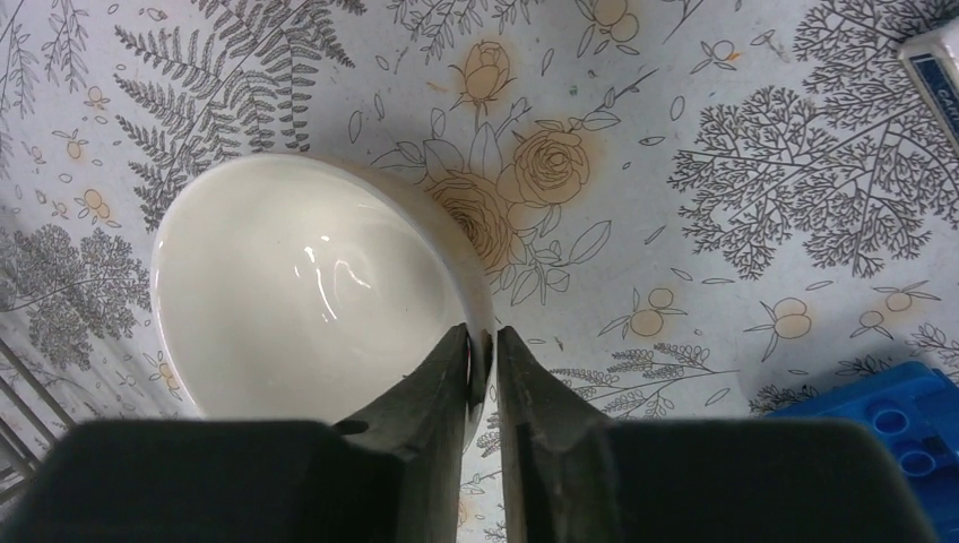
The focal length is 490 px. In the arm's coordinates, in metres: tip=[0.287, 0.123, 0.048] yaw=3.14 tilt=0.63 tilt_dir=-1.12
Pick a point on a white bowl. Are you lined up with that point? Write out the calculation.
White bowl: pixel (318, 279)
Spot straight below the gripper: (518, 289)
Error right in the image ~ -0.078 m
Error up in the image ~ 0.002 m
Image right, in the arm's axes = (cos(yaw), sin(yaw)) = (cos(3.14), sin(3.14)) = (-1.000, 0.002)
Image up, in the arm's axes = (-sin(yaw), cos(yaw)) = (-0.002, -1.000)
Move = error right * image right + error up * image up = -0.078 * (-1.000, 0.002) + 0.002 * (-0.002, -1.000) = (0.078, -0.002) m
Goal = tip + move = (0.287, 0.123) + (0.078, -0.002) = (0.365, 0.121) m
Length of the move = sqrt(0.078**2 + (-0.002)**2) = 0.078 m
Lined up (within 0.02 m)? 0.078 >= 0.02, so no
